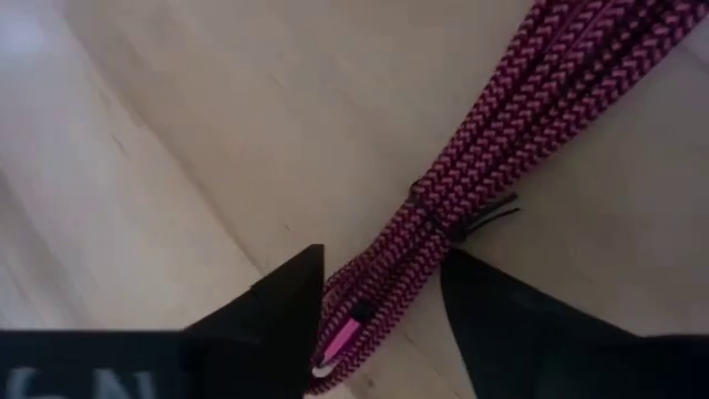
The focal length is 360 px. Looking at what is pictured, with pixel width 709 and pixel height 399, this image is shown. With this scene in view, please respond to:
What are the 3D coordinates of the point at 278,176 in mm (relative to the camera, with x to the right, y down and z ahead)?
(-28, -9, 127)

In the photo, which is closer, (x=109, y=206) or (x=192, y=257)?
(x=192, y=257)

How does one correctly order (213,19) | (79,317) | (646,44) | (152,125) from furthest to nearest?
1. (79,317)
2. (152,125)
3. (213,19)
4. (646,44)

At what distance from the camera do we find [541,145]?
81 millimetres

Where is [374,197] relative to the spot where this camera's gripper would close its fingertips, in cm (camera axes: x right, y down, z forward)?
(-0.4, -2.1, 0.3)

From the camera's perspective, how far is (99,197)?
0.569 feet

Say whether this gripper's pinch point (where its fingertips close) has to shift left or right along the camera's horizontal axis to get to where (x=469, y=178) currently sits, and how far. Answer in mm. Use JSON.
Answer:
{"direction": "right", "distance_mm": 17}

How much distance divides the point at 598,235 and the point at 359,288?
63mm

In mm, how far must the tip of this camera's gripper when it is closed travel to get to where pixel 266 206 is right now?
51

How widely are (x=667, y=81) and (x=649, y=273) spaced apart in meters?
0.044

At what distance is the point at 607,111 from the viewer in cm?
8.0

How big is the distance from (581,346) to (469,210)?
0.042 meters

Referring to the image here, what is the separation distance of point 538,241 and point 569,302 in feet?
0.060

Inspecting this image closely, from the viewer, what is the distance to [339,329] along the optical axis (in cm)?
10.6

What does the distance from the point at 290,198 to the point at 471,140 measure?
66 millimetres

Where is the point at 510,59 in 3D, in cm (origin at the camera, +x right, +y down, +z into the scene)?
(3.5, -3.3, 8.1)

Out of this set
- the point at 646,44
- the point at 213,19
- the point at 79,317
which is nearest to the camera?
the point at 646,44

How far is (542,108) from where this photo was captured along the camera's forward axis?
79 mm

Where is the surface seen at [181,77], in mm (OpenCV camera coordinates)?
(-69, -50, 140)

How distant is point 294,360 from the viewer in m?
0.071

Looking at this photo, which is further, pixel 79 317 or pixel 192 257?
pixel 79 317

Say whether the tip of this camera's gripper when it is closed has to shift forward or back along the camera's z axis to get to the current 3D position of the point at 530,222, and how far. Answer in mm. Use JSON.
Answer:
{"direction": "back", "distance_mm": 18}

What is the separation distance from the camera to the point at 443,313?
10.8cm

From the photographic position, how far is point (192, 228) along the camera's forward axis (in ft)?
0.488

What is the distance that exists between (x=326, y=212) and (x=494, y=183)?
5.6 cm

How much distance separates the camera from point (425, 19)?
9.9 cm

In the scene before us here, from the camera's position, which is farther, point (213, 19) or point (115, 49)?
point (115, 49)
